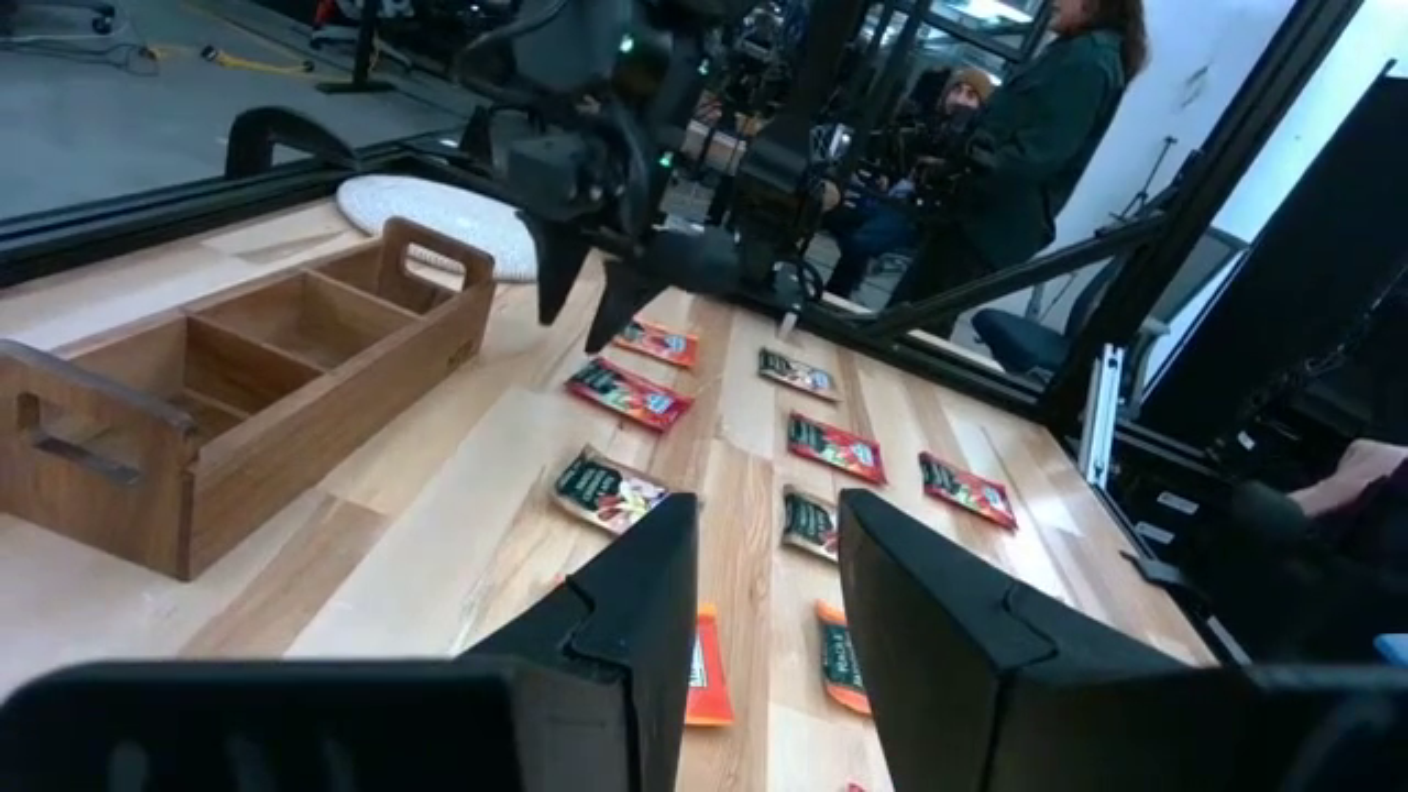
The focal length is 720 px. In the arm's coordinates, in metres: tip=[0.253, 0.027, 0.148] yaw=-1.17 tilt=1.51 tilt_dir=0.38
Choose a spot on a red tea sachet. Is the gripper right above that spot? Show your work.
Red tea sachet: at (603, 383)
Where the gripper would land: below the image
Gap right in the image ~ -0.035 m
Gap up in the image ~ 0.358 m
Image right, in the arm's axes = (cos(yaw), sin(yaw)) = (cos(-1.17), sin(-1.17)) = (0.390, -0.921)
Image up, in the arm's axes = (-sin(yaw), cos(yaw)) = (0.921, 0.390)
Move = gap right * image right + gap up * image up = -0.035 * (0.390, -0.921) + 0.358 * (0.921, 0.390) = (0.316, 0.172) m
Goal = tip + move = (0.253, 0.027) + (0.316, 0.172) = (0.569, 0.199) m
Distance to move = sqrt(0.316**2 + 0.172**2) = 0.360 m
Lined up (within 0.02 m)? 0.360 >= 0.02, so no
